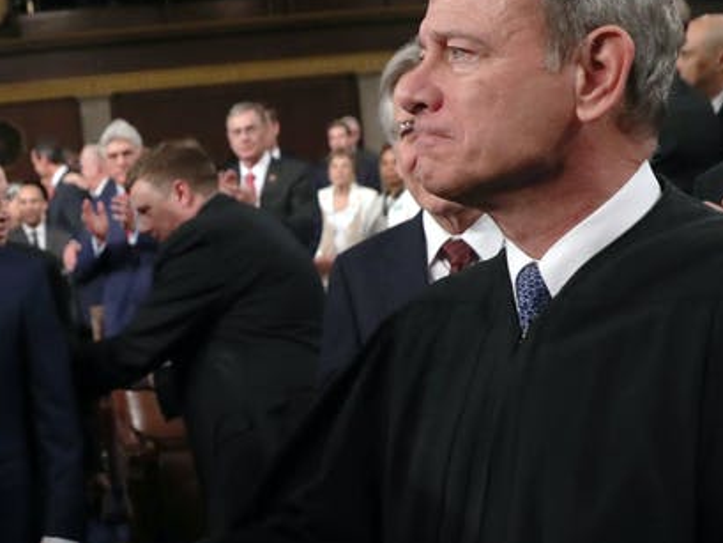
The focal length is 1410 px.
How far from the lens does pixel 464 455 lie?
190 centimetres

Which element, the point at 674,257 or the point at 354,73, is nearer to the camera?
the point at 674,257

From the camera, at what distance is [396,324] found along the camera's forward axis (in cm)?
213

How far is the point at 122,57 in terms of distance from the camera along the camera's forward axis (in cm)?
1618

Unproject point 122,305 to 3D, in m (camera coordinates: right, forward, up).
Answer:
(-1.10, 6.47, -0.15)

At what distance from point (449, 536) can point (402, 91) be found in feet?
1.95

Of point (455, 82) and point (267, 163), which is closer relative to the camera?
point (455, 82)

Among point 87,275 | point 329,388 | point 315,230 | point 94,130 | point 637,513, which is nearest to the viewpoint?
point 637,513

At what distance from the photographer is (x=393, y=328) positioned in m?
2.13

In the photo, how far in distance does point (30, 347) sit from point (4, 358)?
0.26 feet

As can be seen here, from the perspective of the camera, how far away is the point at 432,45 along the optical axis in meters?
2.01

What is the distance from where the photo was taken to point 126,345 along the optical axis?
4134 mm

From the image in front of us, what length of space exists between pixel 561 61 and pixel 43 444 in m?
2.10

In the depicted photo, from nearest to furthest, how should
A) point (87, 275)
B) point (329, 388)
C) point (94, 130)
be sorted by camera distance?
point (329, 388)
point (87, 275)
point (94, 130)

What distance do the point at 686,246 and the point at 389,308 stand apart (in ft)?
5.04

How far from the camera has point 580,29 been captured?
1948mm

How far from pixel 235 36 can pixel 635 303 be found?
48.8ft

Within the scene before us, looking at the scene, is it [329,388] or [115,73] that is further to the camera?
[115,73]

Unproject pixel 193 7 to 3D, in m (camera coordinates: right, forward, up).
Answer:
(-1.93, 16.24, 3.02)

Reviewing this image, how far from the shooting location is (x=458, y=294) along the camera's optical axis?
2096 mm

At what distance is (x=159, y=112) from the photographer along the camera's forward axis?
1625 centimetres

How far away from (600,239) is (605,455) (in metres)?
0.32

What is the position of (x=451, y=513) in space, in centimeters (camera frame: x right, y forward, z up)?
(12, 189, -32)
